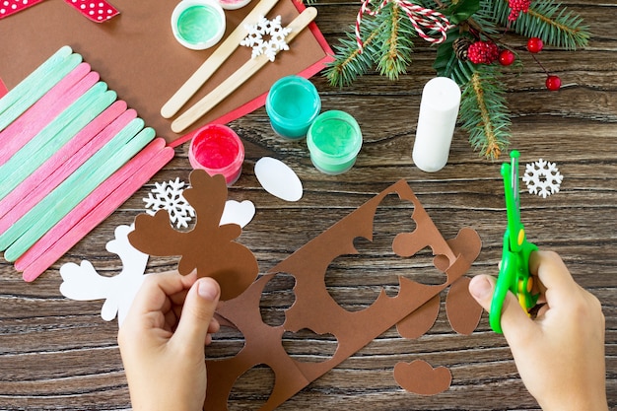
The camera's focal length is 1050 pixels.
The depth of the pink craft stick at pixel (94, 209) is 64.4 cm.
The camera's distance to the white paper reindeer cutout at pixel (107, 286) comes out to 63.0 cm.
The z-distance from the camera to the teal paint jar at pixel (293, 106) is 66.6 cm.
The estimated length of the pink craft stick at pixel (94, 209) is 11.7 cm.
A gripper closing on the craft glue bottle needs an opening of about 2.1 cm.
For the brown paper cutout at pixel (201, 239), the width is 6.4 cm.
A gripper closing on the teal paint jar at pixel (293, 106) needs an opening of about 3.4 cm.
